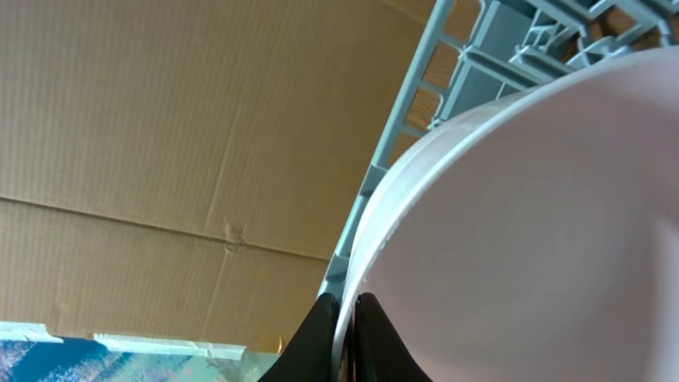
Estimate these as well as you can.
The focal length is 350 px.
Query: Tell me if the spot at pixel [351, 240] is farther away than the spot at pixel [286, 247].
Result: Nope
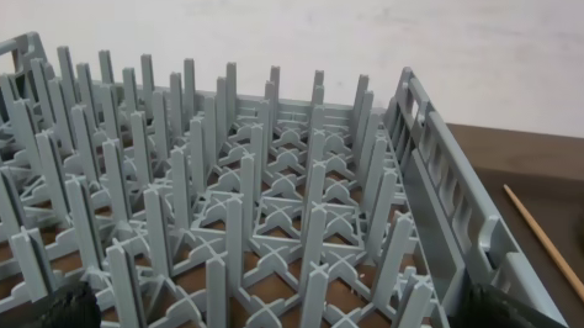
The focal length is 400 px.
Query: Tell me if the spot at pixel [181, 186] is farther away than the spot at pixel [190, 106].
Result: Nope
